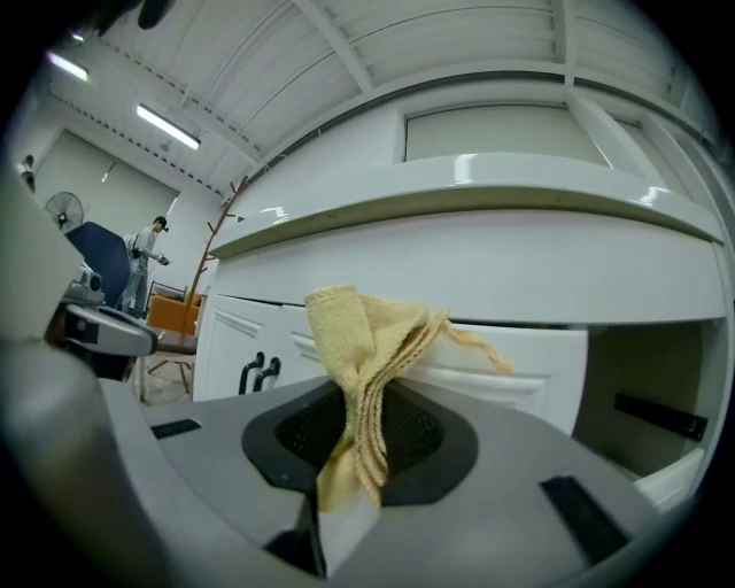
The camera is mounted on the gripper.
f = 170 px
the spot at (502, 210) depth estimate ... 11.7cm
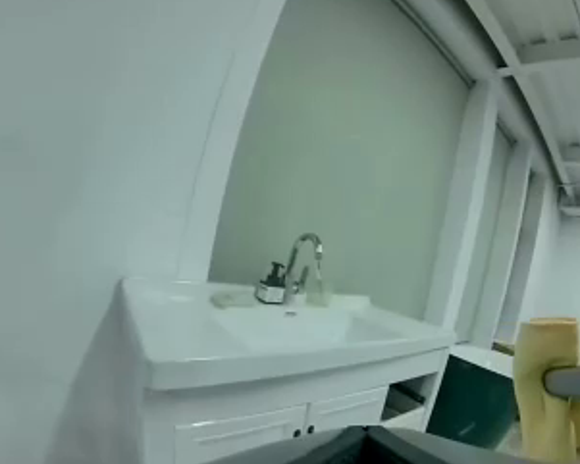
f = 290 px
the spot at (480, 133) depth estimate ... 190.1cm
